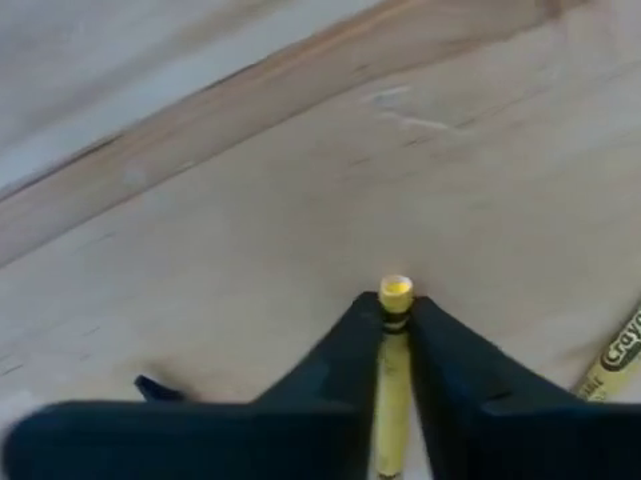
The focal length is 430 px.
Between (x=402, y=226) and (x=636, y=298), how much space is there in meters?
0.070

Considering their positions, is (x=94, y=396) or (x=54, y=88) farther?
(x=94, y=396)

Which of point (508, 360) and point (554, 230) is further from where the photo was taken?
point (554, 230)

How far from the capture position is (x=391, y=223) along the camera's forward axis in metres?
0.094

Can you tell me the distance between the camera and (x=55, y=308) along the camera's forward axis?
0.102 meters

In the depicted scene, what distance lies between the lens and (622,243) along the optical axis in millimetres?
99

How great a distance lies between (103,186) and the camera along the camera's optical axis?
0.088 meters

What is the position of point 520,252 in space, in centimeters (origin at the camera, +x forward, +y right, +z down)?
(9.9, 4.7, 0.3)

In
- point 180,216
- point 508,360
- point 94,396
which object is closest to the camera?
point 508,360

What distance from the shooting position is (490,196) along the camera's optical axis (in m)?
0.092

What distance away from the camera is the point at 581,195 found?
92 millimetres

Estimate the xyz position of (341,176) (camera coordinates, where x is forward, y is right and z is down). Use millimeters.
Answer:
(89, 4, -13)

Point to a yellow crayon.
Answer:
(391,350)

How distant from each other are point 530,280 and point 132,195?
0.303 feet

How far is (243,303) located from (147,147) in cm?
4.0

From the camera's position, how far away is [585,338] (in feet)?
0.373

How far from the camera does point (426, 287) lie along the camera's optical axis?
103 millimetres

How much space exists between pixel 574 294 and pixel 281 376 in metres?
0.079
